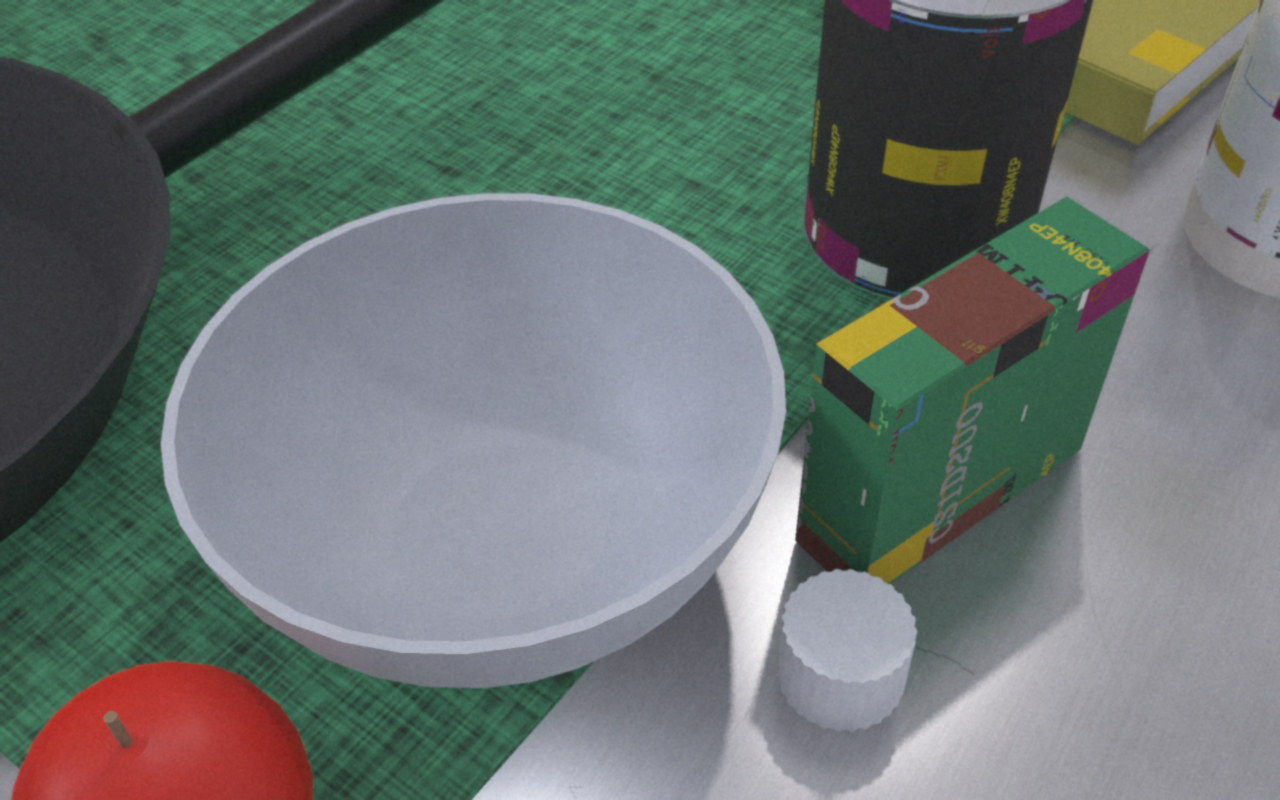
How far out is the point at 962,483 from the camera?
13.47 inches

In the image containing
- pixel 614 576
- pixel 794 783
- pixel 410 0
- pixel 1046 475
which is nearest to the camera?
pixel 794 783

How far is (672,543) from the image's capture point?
1.133ft

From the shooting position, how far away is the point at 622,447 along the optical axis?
1.232 ft

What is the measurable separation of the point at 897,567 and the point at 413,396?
0.144 meters

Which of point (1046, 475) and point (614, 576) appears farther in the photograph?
point (1046, 475)

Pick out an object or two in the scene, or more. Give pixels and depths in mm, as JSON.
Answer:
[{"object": "box", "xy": [962, 391], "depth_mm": 308}, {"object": "cap", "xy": [845, 649], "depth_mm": 315}]

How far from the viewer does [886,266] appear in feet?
1.348

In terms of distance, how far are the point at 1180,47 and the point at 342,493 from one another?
336 mm

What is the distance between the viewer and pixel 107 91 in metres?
0.512

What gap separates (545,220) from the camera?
1.218ft

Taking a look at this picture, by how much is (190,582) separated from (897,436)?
19.1 centimetres

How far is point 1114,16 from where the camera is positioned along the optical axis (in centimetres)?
49.4

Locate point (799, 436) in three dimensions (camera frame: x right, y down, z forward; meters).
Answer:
(0.047, 0.011, 0.390)

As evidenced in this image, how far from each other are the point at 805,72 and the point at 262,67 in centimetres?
20.3

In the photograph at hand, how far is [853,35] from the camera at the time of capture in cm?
36.7

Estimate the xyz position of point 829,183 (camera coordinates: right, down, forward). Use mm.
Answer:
(58, -67, 409)

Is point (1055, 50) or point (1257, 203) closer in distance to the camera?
point (1055, 50)
